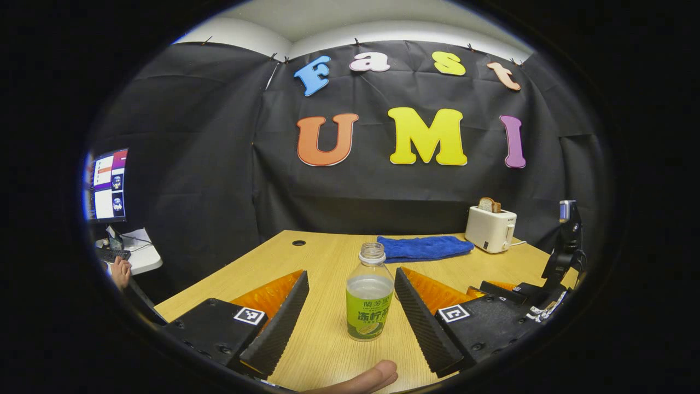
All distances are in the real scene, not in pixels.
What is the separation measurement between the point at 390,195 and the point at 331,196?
245 mm

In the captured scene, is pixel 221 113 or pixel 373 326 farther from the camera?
pixel 221 113

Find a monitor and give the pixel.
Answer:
[108,185]

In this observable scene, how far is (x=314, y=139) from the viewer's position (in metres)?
0.755

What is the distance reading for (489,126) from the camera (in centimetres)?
56.2

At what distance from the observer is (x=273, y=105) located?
2.548 feet

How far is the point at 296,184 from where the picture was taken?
76.4 centimetres

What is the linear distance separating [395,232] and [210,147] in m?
0.935

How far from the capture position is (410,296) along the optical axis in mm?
105

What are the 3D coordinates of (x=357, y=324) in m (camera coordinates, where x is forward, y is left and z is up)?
(0.162, -0.009, -0.171)

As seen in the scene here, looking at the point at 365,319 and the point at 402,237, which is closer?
the point at 365,319

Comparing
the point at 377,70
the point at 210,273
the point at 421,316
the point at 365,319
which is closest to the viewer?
the point at 421,316

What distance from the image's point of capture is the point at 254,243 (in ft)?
2.570

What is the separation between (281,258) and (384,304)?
40.2cm

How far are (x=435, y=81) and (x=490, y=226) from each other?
0.786 m

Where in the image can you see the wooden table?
(322,350)

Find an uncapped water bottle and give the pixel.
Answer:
(369, 295)

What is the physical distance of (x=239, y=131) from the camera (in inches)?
27.35

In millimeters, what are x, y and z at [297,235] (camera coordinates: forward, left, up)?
(694, 218, -165)

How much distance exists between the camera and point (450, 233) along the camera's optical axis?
68.0 cm
